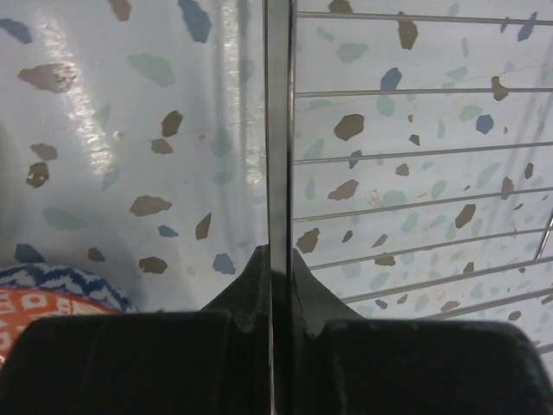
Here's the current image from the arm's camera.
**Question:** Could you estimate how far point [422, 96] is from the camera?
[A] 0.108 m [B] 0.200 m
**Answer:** B

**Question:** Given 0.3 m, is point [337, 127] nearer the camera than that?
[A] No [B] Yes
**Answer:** B

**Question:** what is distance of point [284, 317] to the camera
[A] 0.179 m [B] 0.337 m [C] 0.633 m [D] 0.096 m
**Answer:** D

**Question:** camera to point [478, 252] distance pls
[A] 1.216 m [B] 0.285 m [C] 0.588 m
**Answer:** B

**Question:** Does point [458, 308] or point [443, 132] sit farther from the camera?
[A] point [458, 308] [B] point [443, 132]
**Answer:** A

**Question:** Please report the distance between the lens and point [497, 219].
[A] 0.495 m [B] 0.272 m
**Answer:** B

